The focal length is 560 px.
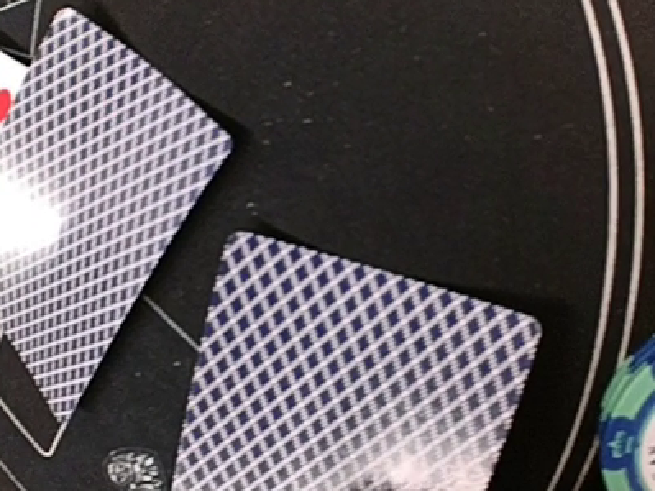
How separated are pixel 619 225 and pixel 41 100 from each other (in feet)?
0.431

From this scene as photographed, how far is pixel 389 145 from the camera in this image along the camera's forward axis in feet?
0.330

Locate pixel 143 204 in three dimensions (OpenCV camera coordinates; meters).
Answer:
(-0.040, -0.009, 0.116)

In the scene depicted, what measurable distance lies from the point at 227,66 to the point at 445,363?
73 mm

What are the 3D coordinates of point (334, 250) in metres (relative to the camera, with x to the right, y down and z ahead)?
(0.001, 0.001, 0.105)

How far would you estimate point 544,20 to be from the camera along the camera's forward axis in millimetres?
90

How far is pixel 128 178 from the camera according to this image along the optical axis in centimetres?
11.8

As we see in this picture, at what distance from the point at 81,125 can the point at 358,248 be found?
7.3 cm

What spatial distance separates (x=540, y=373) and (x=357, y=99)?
2.40 inches

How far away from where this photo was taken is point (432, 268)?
0.327ft

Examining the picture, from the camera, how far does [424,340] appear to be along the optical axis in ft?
0.316

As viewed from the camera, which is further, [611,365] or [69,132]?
[69,132]

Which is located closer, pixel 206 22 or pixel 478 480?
pixel 478 480

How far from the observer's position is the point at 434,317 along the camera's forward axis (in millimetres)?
96

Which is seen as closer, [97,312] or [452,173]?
[452,173]

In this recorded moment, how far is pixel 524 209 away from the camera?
94 millimetres

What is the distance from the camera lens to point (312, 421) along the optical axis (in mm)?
103

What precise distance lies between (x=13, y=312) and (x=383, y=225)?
104 mm

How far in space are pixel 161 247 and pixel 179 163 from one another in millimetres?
18

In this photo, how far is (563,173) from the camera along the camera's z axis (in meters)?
0.091

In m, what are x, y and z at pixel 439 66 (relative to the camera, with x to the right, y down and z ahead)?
(0.020, -0.033, 0.097)
